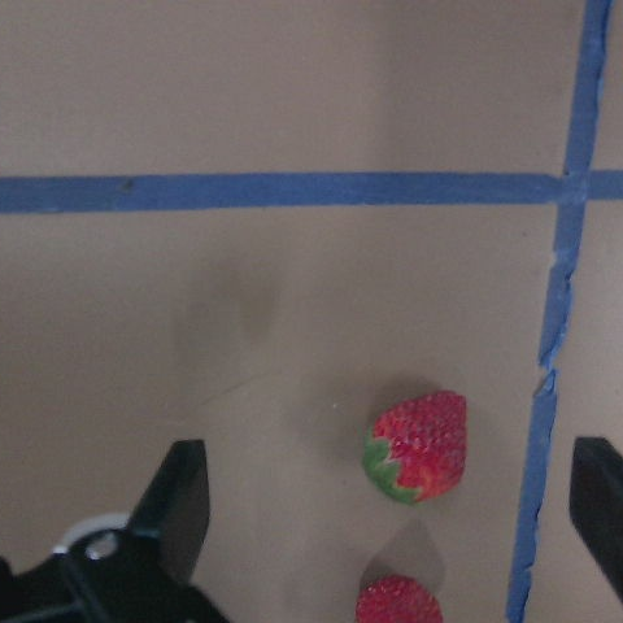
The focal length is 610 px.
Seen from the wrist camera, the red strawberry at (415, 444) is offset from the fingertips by 1 cm to the right.
